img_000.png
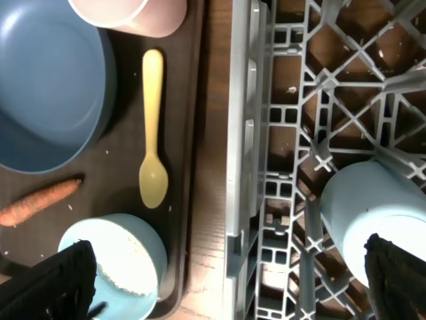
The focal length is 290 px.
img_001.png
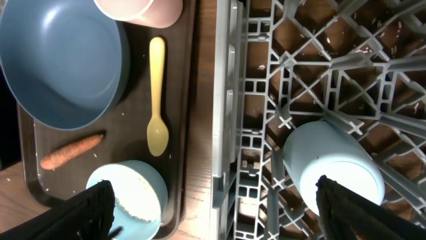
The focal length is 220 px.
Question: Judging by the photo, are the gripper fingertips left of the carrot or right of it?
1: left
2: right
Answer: 2

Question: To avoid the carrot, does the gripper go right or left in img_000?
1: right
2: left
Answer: 1

